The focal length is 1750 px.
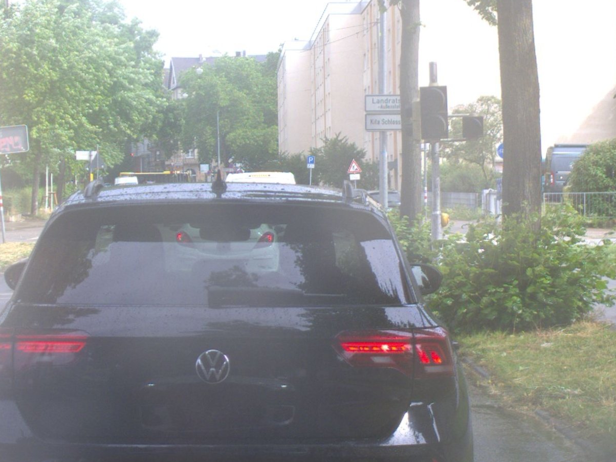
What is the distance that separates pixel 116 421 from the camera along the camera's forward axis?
5.45m

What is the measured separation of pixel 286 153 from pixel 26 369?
2954 cm

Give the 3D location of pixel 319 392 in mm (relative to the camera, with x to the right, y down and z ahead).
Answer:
(35, 510, 5573)

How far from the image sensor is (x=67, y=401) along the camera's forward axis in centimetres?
550

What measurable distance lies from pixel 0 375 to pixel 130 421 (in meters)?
0.43

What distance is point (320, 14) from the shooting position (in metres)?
34.6

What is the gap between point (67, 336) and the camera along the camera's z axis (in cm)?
544

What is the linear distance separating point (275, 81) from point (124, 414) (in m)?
29.6

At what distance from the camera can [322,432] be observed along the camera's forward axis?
5490 millimetres

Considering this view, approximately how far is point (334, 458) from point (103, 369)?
0.78m

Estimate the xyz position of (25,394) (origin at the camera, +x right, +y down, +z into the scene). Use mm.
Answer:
(-881, 508, 5452)

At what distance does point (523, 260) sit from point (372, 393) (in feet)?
39.2

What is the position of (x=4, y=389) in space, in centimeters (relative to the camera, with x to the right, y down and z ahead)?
(-96, 50, 553)

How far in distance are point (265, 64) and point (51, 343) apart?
97.2 ft

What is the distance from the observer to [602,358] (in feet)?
48.1

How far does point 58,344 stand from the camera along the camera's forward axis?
5.54 m

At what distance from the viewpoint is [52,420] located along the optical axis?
547 cm

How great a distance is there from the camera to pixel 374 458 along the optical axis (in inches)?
216
